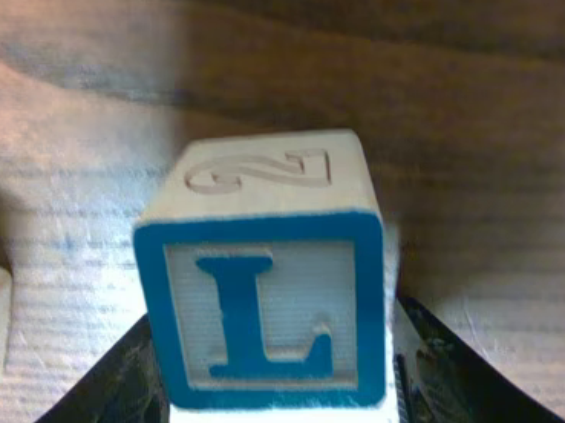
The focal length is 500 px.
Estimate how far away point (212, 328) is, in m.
0.063
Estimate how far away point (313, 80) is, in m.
0.081
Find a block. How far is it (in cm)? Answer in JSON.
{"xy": [258, 235], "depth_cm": 5.8}
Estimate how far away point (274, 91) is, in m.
0.083
